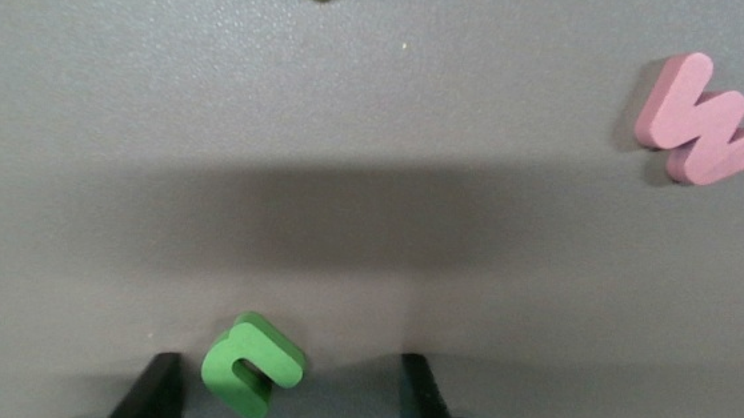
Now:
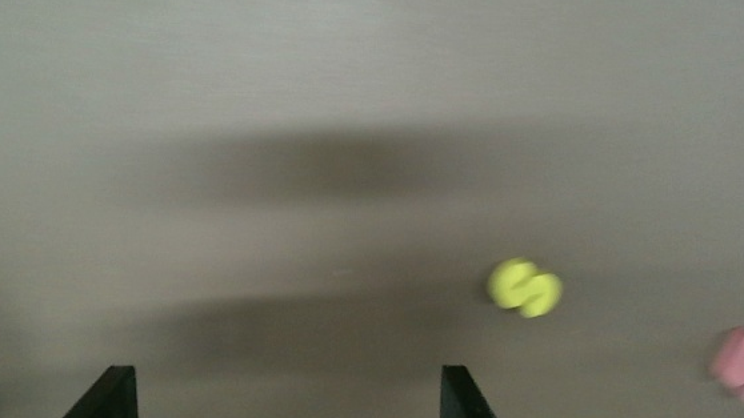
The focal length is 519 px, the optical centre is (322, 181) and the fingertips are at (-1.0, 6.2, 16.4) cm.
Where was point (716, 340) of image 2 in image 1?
[644, 74]
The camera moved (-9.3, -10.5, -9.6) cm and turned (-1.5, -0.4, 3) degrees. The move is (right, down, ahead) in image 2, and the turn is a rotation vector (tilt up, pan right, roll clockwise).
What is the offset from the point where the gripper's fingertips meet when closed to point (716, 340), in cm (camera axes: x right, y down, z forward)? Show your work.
Match in image 1: (644, 74)
Lens distortion: small
With the camera's turn undone = (644, 74) rotated by (1.5, 0.4, -3) degrees = (645, 42)
Shift in y = 42 - 340 = -298 px
Pixels from centre = 42 - 181 = -139 px
Depth = (focal length * move down - pixels from centre * move ahead) / shift = (519 * (-10.5) - (-139) * (-9.6)) / (-298) = (-5449.5 - 1334.4) / (-298) = -6783.9 / (-298) = 22.8 cm
Right of the camera: about 17.5 cm
Down from the camera: about 7.1 cm
Offset = (right, down, depth) - fingertips = (17.5, 7.1, 22.8) - (-1.0, 6.2, 16.4) = (18.5, 0.9, 6.4) cm
Between the fingers? no
